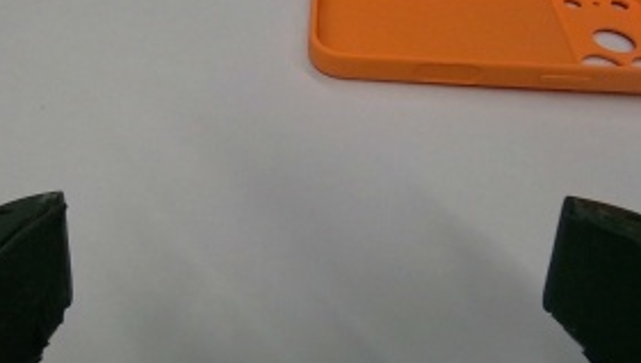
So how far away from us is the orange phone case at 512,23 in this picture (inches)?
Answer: Roughly 8.7in from the viewpoint.
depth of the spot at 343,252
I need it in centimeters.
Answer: The spot at 343,252 sits about 15.3cm away.
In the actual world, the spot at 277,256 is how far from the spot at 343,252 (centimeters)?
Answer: approx 2.0cm
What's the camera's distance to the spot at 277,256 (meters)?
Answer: Somewhere near 0.150m.
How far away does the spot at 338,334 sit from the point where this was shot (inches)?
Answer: 5.4in from the camera.
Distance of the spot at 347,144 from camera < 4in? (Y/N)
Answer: N
